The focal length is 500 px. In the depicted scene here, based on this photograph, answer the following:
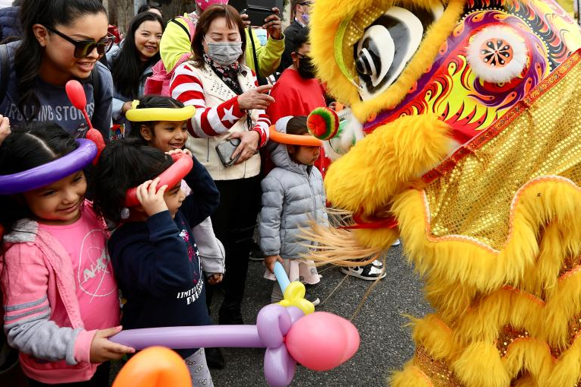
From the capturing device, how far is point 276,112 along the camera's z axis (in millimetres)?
3118

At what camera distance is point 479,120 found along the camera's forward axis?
118 cm

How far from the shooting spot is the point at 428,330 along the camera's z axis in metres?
1.35

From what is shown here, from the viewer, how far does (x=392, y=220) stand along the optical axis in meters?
1.34

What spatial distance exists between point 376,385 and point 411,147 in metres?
1.55

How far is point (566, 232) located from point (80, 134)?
1.49 m

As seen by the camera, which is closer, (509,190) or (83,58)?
(509,190)

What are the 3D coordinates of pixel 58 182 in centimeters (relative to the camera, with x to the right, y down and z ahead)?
(-66, -3, 138)

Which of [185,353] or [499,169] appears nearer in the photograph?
[499,169]

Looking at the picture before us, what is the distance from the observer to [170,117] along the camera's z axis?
190cm

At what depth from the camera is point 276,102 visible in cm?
310

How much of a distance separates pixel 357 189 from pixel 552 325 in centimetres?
55

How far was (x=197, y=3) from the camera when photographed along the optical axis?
3.38 m

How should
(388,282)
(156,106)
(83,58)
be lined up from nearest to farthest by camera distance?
(83,58) < (156,106) < (388,282)

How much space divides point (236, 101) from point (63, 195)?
990 millimetres

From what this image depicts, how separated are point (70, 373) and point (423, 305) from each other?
2306mm

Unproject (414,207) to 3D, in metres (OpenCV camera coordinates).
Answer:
(0.29, 0.03, 1.22)

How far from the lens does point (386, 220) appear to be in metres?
1.35

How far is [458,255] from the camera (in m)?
1.16

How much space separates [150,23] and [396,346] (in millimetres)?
2546

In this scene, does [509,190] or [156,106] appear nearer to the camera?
[509,190]

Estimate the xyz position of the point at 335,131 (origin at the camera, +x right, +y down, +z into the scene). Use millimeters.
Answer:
(126, -175, 1423)

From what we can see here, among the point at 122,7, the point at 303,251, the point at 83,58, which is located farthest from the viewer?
the point at 122,7
